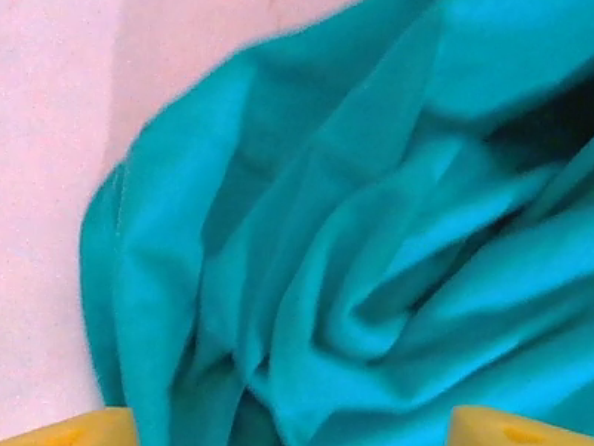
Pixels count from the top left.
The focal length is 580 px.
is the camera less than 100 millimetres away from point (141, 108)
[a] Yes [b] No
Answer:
b
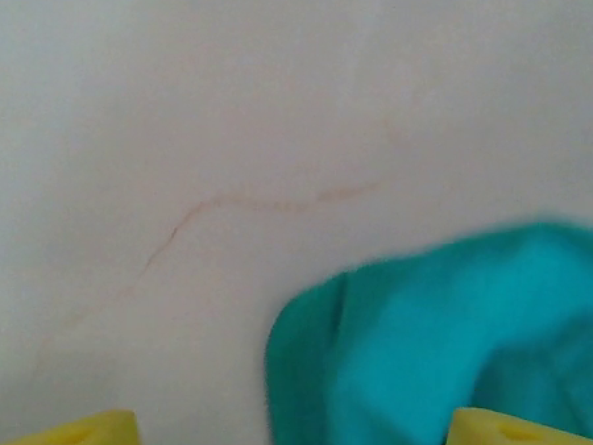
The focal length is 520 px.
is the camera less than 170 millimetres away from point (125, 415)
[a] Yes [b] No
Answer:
a
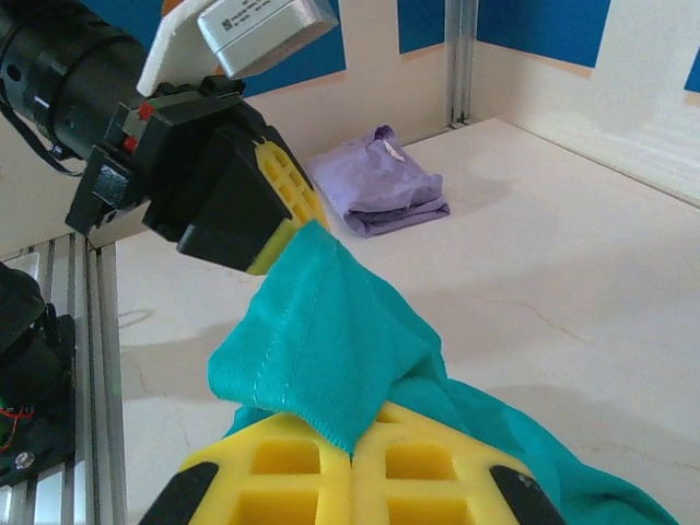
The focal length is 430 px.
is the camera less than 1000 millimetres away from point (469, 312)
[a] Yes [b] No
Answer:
a
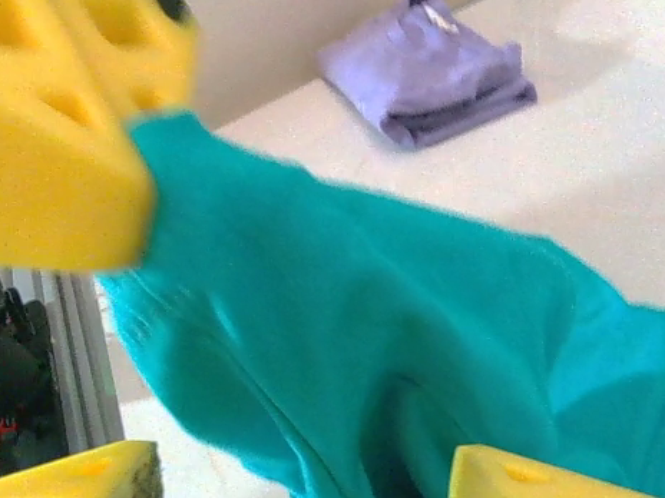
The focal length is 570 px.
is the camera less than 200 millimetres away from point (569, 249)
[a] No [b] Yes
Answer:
a
